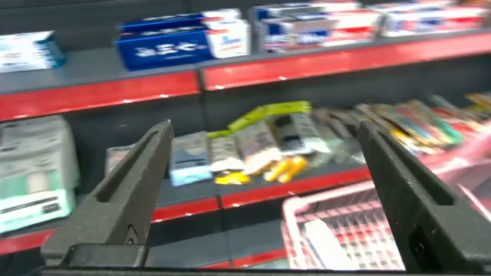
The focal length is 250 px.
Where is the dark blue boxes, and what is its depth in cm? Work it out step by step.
Pixel: (184, 44)
Edge pixels: (118, 47), (249, 32)
Size in the image = sqrt((249 - 118)^2 + (47 - 32)^2) = 132 px
Real size: about 22.6 cm
Depth = focal length * real size / size in the image = 250 * 22.6 / 132 = 42.8 cm
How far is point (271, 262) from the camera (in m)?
1.059
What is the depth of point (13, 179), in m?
0.703
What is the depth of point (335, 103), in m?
0.986
